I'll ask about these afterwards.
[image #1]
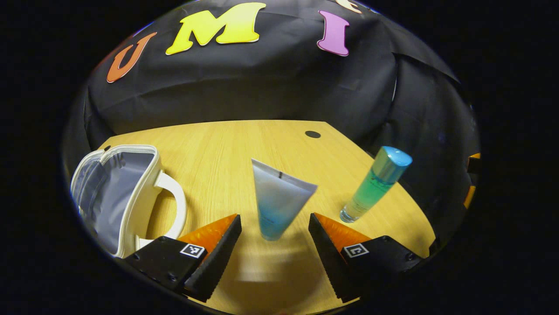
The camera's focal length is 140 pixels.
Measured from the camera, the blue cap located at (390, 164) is 9.9 centimetres away.
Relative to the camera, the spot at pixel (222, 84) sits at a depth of 35.5 centimetres.
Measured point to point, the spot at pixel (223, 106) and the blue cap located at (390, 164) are 47.6 centimetres apart.
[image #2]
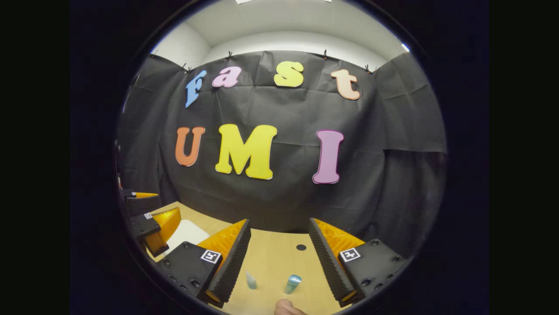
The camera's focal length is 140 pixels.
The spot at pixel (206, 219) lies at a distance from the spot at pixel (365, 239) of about 110.8 centimetres.
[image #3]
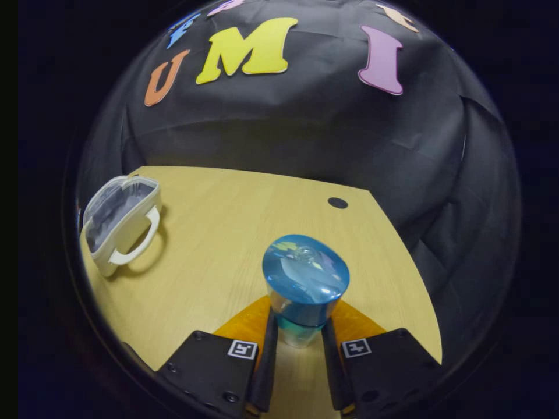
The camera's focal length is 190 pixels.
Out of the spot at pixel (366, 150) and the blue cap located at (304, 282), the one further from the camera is the spot at pixel (366, 150).
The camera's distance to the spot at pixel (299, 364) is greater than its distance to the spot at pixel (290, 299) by 6.6 centimetres.
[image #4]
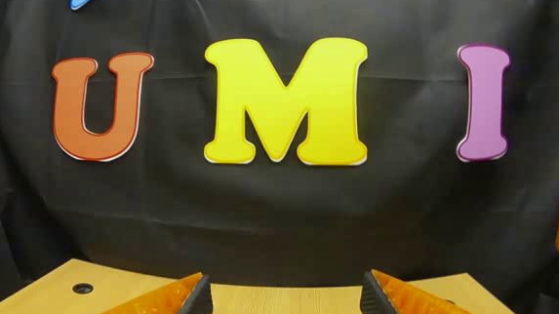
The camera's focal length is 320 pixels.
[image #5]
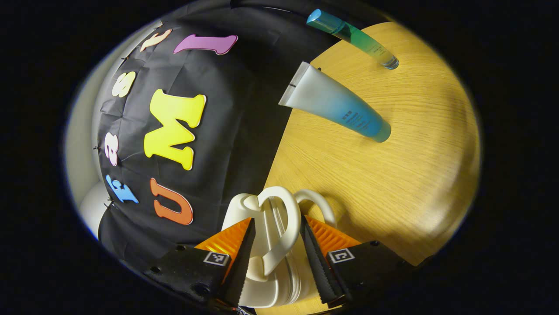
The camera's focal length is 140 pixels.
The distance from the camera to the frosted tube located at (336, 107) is 10.4 centimetres.
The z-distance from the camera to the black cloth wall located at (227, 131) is 47.4 centimetres.
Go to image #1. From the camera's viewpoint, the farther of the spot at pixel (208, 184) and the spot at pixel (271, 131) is the spot at pixel (271, 131).
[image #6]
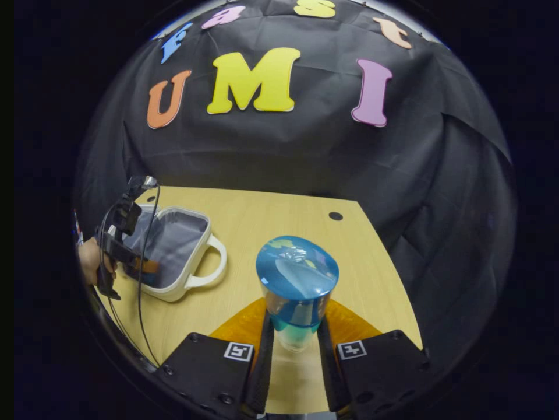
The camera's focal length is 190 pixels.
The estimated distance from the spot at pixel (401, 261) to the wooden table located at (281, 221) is 81.8 centimetres.
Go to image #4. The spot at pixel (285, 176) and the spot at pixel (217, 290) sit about 33.8 centimetres from each other.
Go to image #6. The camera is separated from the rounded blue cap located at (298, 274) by 7.3 centimetres.
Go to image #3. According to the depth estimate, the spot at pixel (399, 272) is 27.4 centimetres from the camera.
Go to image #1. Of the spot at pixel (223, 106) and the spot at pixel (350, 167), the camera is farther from the spot at pixel (223, 106).
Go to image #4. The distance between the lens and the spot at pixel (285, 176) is 59.9 centimetres.
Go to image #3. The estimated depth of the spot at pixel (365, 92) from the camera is 42.1 centimetres.
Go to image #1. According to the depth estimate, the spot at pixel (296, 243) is 13.7 centimetres from the camera.
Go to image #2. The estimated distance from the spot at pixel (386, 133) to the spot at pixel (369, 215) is 60.5 centimetres.
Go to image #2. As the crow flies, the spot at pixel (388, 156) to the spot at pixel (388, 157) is 0.9 centimetres.
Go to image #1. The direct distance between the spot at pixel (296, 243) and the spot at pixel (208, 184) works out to 16.7 centimetres.
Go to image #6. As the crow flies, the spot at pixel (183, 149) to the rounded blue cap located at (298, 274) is 82.9 centimetres.
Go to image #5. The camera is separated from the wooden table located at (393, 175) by 11.4 centimetres.
